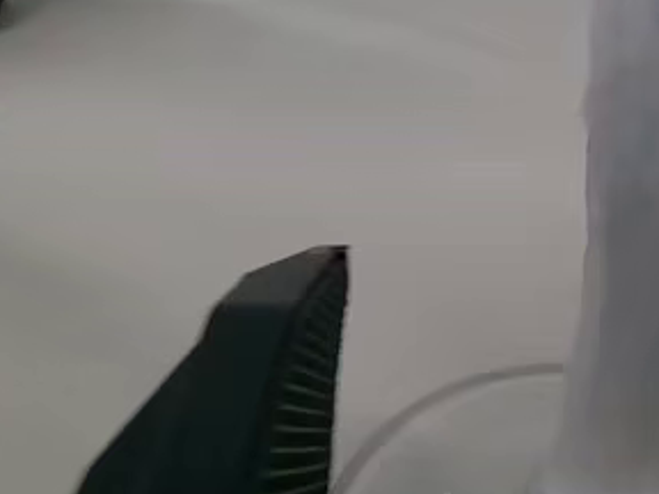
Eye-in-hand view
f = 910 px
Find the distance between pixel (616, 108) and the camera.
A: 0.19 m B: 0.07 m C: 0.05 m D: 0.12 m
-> B
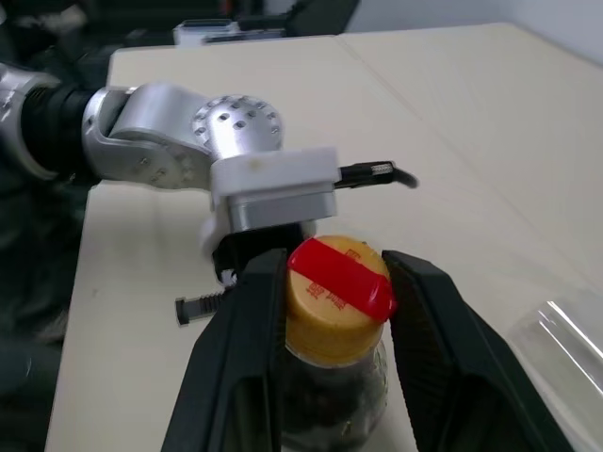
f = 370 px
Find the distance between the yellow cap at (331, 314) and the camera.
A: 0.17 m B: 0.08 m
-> B
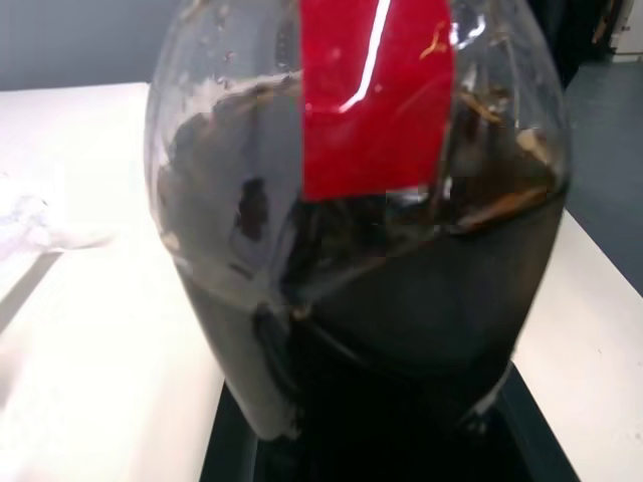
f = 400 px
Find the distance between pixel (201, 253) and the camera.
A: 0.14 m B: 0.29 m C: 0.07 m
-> A
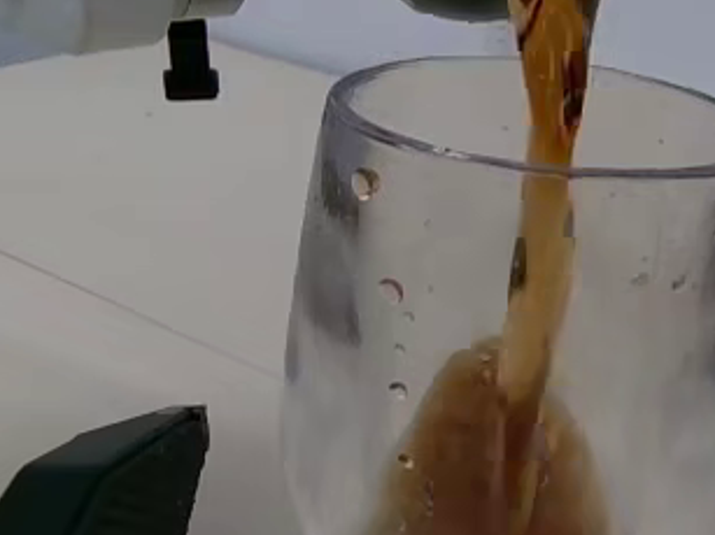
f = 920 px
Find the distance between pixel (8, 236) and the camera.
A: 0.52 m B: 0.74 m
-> A
